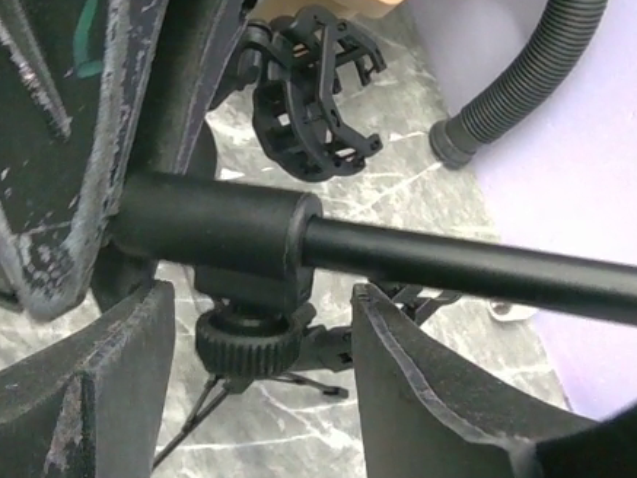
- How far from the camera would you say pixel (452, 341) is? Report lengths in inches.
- 24.1 in
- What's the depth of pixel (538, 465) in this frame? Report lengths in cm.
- 4.6 cm
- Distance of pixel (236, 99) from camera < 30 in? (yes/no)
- yes
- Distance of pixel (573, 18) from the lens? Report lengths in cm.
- 52.9 cm
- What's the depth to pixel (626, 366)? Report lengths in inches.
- 24.8 in
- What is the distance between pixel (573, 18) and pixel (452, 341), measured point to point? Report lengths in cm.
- 30.4 cm
